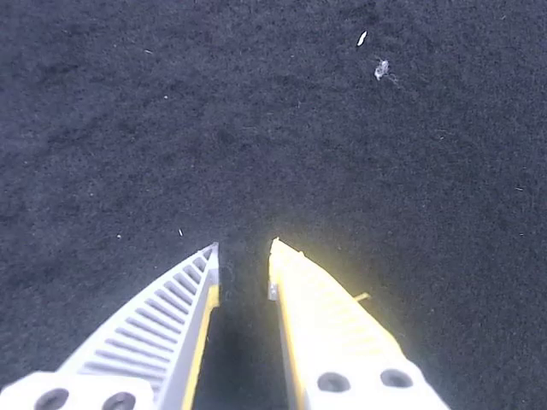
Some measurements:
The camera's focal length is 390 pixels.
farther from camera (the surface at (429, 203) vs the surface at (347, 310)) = surface at (429, 203)
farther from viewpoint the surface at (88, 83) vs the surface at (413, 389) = surface at (88, 83)
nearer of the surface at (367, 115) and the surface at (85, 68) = surface at (85, 68)
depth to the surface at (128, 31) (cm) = 15
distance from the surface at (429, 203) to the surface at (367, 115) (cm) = 5
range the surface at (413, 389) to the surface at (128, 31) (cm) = 15
